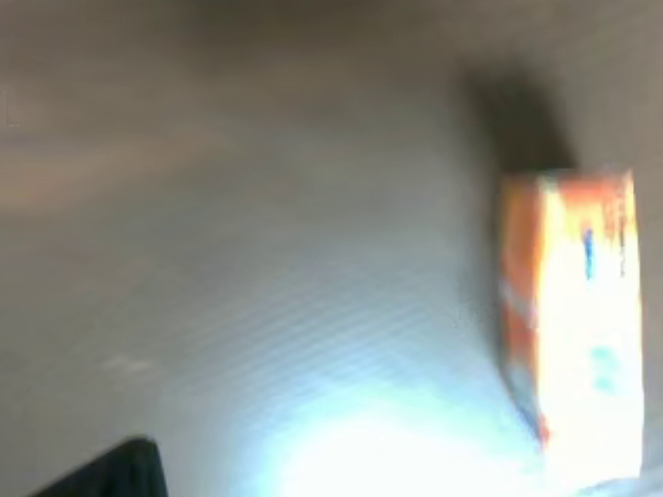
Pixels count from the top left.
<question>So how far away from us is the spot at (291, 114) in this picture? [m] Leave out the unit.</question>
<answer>0.198</answer>
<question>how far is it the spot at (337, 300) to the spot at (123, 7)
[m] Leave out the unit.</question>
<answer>0.100</answer>
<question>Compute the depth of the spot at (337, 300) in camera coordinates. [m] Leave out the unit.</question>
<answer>0.204</answer>
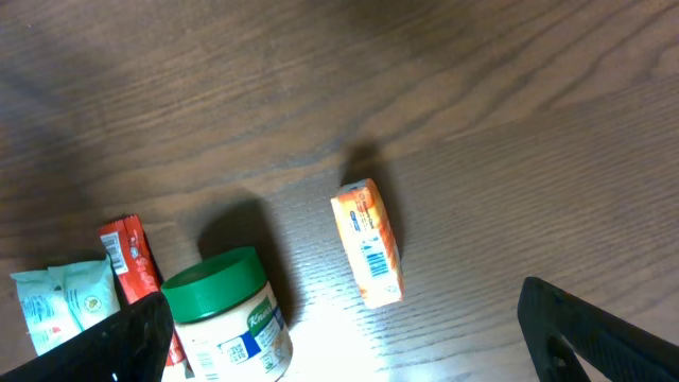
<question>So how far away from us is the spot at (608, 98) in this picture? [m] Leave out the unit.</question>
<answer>0.237</answer>
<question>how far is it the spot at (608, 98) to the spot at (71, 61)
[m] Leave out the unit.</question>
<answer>0.393</answer>
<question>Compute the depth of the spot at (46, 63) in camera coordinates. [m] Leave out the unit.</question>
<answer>0.261</answer>
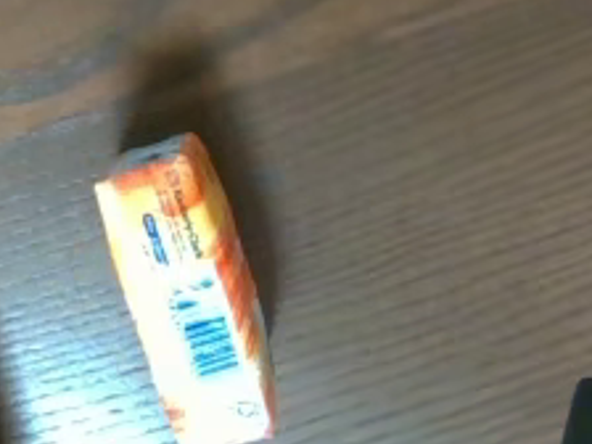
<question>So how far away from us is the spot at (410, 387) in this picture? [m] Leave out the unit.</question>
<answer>0.280</answer>
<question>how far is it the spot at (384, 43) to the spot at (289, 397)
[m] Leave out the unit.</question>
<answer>0.111</answer>
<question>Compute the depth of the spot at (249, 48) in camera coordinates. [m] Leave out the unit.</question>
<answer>0.253</answer>
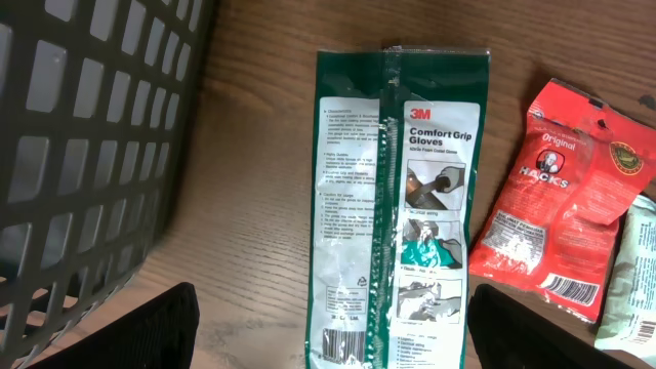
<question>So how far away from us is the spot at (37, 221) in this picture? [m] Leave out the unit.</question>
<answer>0.166</answer>
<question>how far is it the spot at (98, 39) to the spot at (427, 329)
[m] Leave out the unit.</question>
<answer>0.298</answer>
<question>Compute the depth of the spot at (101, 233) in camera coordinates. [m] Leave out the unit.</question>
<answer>0.223</answer>
